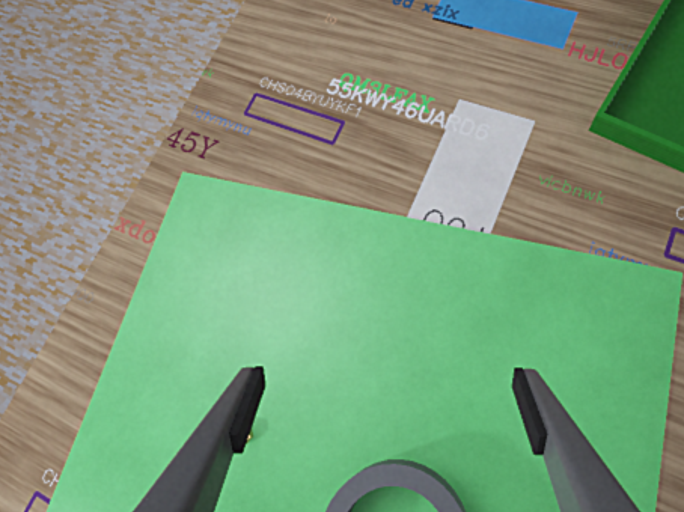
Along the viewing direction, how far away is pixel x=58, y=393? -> Estimated at 44.1 centimeters.
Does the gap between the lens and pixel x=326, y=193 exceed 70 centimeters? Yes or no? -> no
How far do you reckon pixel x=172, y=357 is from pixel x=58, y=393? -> 10.7 centimeters
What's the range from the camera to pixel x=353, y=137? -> Close to 43.5 centimeters.
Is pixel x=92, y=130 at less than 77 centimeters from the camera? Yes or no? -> no
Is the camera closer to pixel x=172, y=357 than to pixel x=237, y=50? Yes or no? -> yes
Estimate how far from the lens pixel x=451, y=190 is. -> Estimated at 39.9 centimeters.
